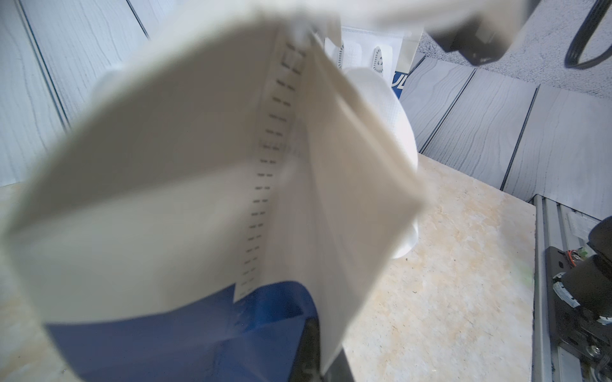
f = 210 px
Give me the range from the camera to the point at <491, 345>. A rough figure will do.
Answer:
Approx. 26 cm.
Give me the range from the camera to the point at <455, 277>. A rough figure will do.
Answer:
Approx. 33 cm.
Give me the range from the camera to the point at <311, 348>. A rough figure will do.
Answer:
Approx. 7 cm.
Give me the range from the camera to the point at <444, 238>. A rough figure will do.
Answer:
Approx. 39 cm.
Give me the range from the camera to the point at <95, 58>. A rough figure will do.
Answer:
Approx. 36 cm.
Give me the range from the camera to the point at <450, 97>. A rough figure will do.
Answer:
Approx. 57 cm.
